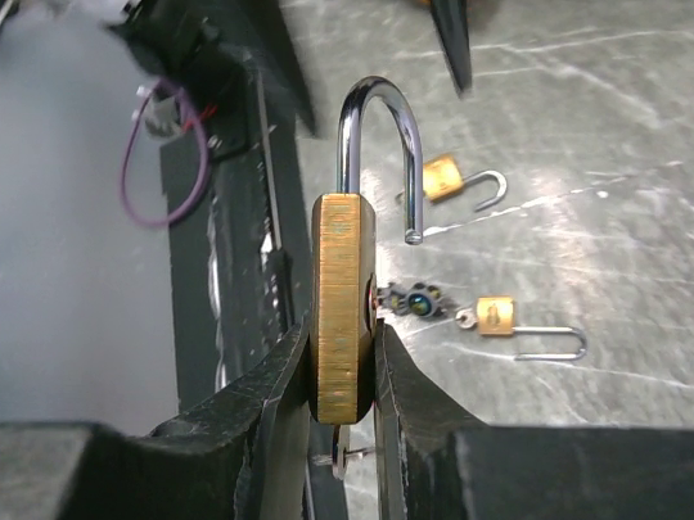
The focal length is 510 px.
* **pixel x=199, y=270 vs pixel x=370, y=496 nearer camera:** Pixel x=370, y=496.
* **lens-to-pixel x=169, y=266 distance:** 54 cm.
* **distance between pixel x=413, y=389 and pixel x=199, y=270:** 46 cm.
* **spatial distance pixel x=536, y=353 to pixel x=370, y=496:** 17 cm.
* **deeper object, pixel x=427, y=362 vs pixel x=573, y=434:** Pixel x=427, y=362.
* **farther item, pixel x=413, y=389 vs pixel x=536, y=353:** Pixel x=536, y=353.
